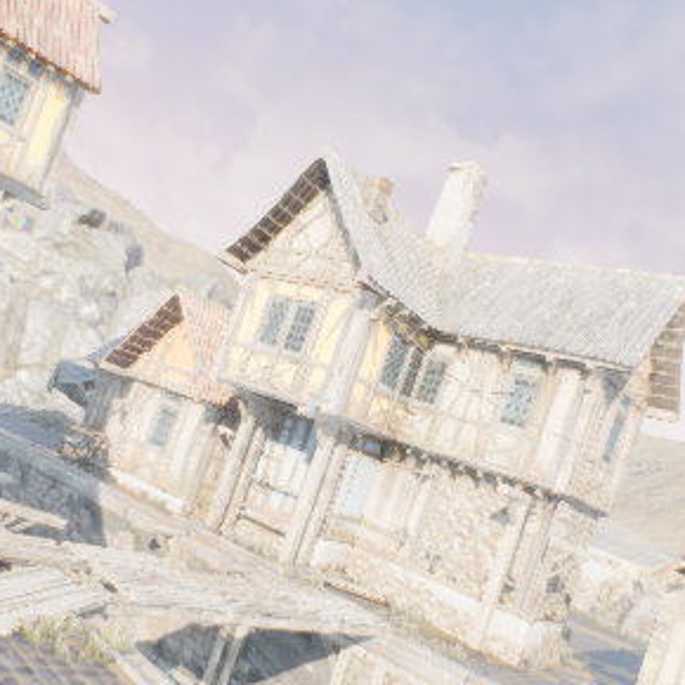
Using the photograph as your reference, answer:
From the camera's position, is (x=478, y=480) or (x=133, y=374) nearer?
(x=478, y=480)

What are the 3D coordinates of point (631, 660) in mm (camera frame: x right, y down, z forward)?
(9520, 10543, 24618)

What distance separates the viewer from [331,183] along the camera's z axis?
60.0 feet

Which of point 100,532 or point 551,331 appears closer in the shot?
point 551,331

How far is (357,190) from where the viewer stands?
19483 millimetres

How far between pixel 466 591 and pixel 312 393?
6.06 m

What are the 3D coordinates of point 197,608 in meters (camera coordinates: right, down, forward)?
(-2.24, 4.10, 11.21)

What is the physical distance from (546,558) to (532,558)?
0.33 m

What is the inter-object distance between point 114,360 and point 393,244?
10.0m

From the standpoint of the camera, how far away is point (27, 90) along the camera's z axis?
750 inches

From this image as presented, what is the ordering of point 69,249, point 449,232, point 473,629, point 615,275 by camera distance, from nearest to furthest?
point 473,629
point 615,275
point 449,232
point 69,249

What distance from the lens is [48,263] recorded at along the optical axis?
55.5 metres

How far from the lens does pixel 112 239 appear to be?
6142cm

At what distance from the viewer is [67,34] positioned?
66.8 ft

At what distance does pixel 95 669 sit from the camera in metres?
8.01

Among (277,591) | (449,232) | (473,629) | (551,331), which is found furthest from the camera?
(449,232)

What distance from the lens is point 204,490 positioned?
22.1 meters

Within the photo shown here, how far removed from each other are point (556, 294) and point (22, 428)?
20.9 metres

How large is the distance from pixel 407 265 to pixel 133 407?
10.2 meters

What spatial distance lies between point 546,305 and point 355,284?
5110 mm

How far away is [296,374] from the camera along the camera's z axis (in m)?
18.2

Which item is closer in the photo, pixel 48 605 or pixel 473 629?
pixel 48 605

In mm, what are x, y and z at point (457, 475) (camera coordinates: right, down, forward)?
(2877, 3434, 19074)
